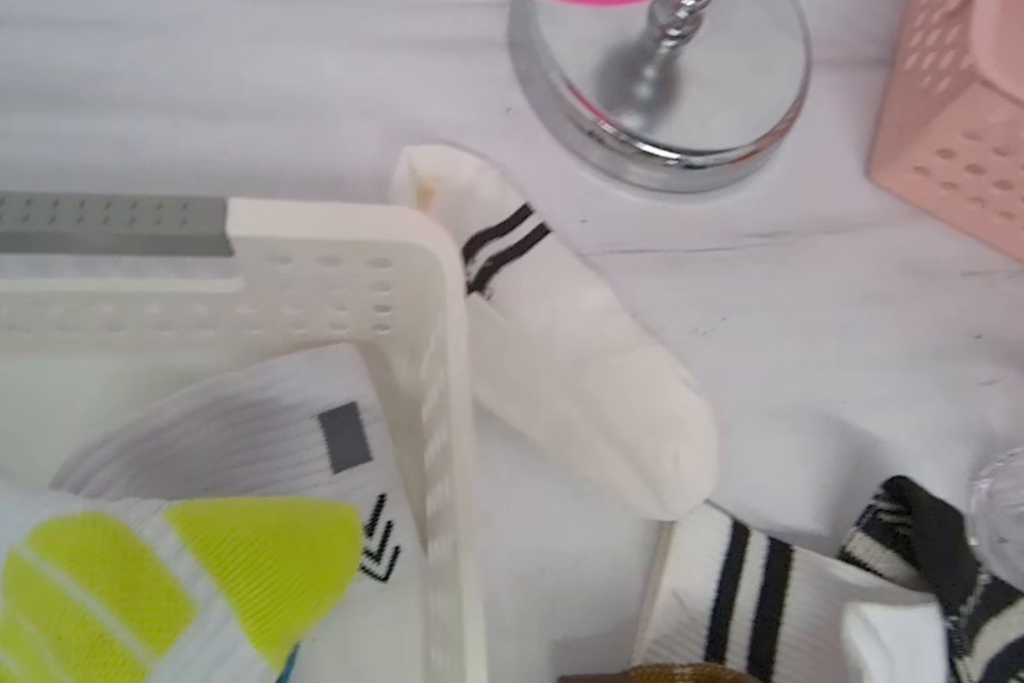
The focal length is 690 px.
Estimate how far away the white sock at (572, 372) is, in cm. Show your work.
Actual span ≈ 16.1 cm
Opposite edges: (391, 183), (697, 503)
Span in pixels = √((697 − 391)² + (503 − 183)²) = 443 px
Depth = focal length × actual span / span in pixels = 690 × 16.1 / 443 = 25.1 cm
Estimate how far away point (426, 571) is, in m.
0.23
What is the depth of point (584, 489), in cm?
26.7
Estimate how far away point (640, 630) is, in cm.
25.4
